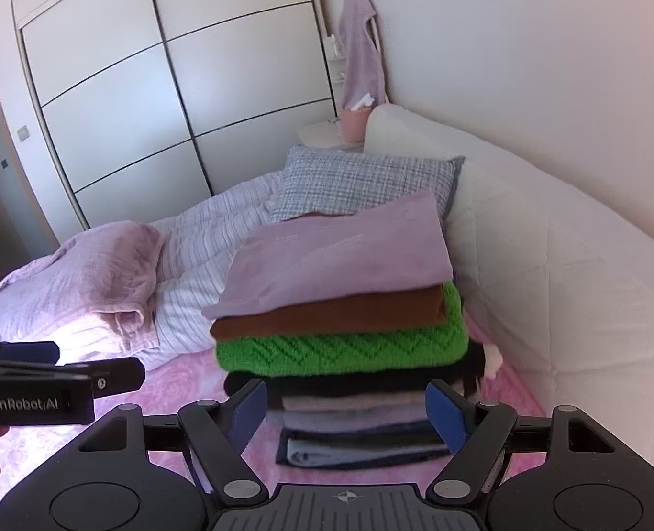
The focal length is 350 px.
The sliding-door wardrobe located at (x=123, y=103) lies at a distance from the padded white headboard located at (x=563, y=276) of about 7.3 feet.
The point at (x=409, y=405) lies at a distance from the point at (x=252, y=118) of about 6.3 feet.
The point at (x=141, y=25) lies at a distance from the point at (x=500, y=251) of about 7.0 feet.
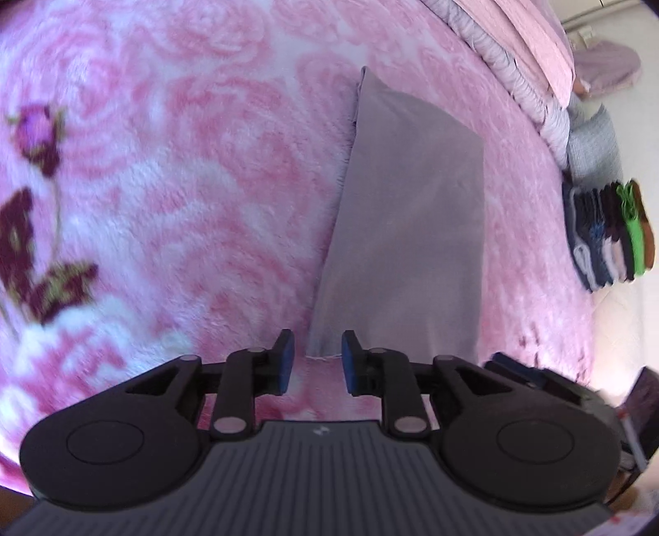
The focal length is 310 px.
The folded grey cloth located at (x=404, y=230) lies at a distance from the point at (x=564, y=149) of about 3.2 feet.
The point at (x=210, y=381) lies at a distance from the point at (x=503, y=121) of about 2.3 feet.
The point at (x=247, y=304) lies at a distance from the point at (x=259, y=151) of about 0.3 feet.
